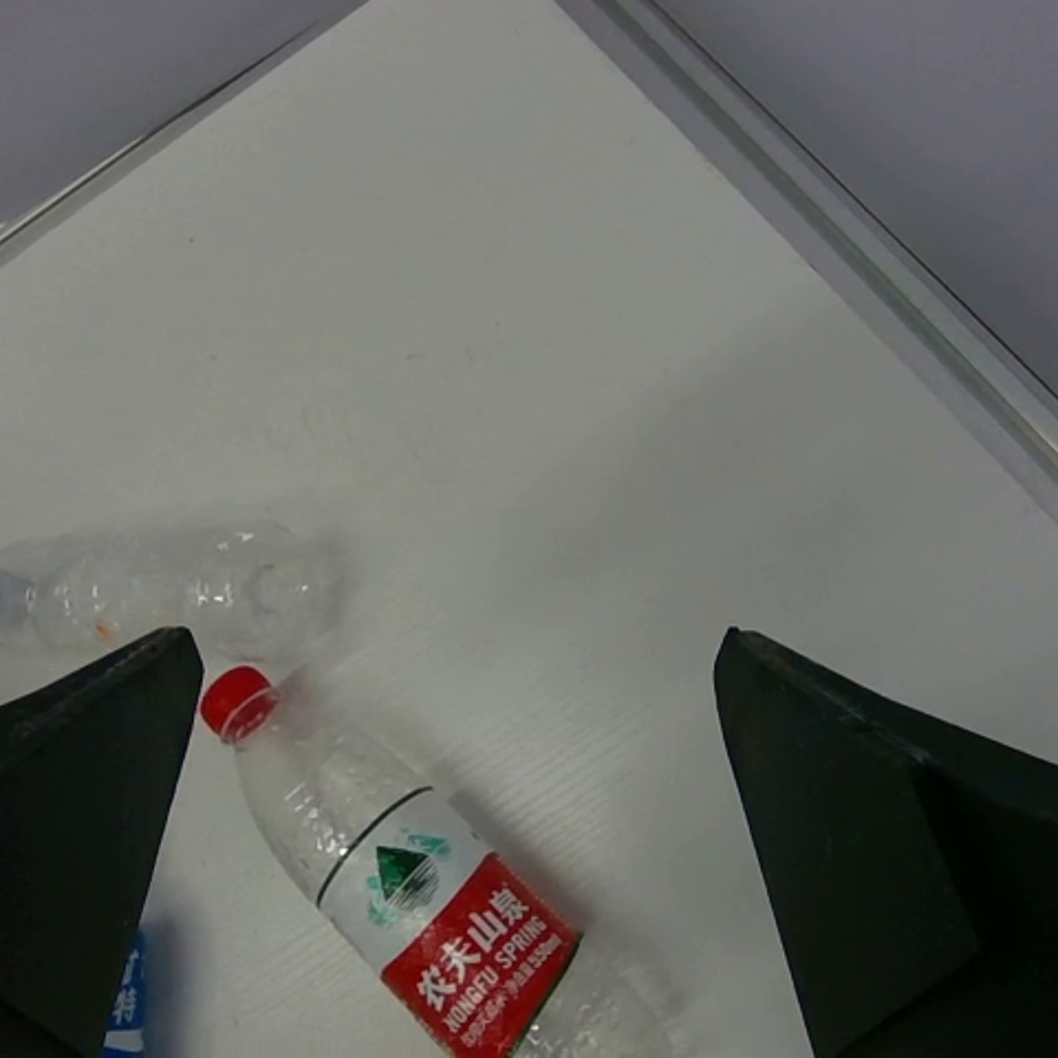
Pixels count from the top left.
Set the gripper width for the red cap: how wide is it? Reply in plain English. For the red cap, the width is 3.2 centimeters.
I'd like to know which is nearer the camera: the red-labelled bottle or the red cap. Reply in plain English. The nearer to the camera, of the red-labelled bottle and the red cap, is the red-labelled bottle.
